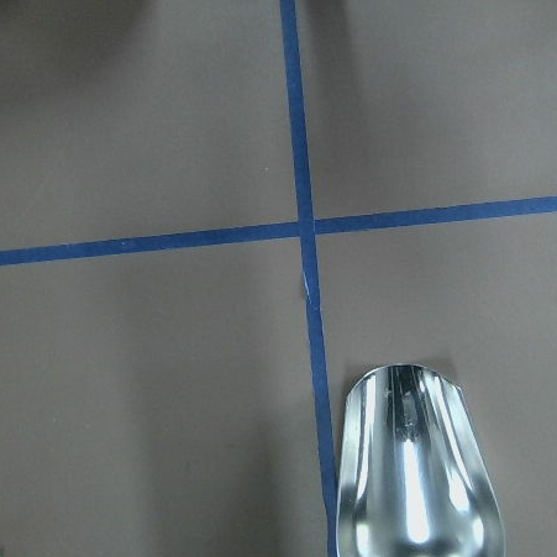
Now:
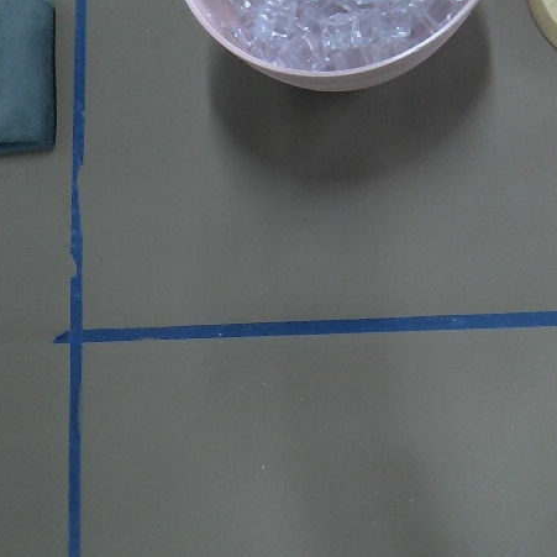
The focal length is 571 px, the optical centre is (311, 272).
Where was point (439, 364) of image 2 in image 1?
[110, 289]
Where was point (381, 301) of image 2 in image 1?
[51, 228]
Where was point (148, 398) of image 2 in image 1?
out of view
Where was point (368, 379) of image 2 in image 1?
[42, 308]
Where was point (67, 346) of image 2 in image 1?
out of view
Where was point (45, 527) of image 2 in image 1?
out of view
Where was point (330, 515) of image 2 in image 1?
[10, 445]
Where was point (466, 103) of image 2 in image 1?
[128, 17]
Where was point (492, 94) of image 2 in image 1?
[154, 7]
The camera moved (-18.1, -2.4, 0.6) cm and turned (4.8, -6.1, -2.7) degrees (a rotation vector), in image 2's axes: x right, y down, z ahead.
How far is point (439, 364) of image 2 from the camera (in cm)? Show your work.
Same point in image 1: (110, 289)
Lens distortion: small
With the camera's turn undone = (110, 289) rotated by (-4.8, 6.1, 2.7) degrees = (174, 328)
Disparity in x = 174 - 439 = -265 px
Pixels from centre = 174 - 311 = -137 px
Depth = (focal length * move right - pixels from centre * move ahead) / disparity = (571 * (-18.1) - (-137) * 0.6) / (-265) = (-10335.1 - (-82.2)) / (-265) = -10252.9 / (-265) = 38.7 cm
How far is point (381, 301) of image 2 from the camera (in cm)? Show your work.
Same point in image 1: (51, 228)
Lens distortion: small
With the camera's turn undone = (51, 228) rotated by (-4.8, 6.1, 2.7) degrees = (123, 267)
Disparity in x = 123 - 381 = -258 px
Pixels from centre = 123 - 311 = -188 px
Depth = (focal length * move right - pixels from centre * move ahead) / disparity = (571 * (-18.1) - (-188) * 0.6) / (-258) = (-10335.1 - (-112.8)) / (-258) = -10222.3 / (-258) = 39.6 cm
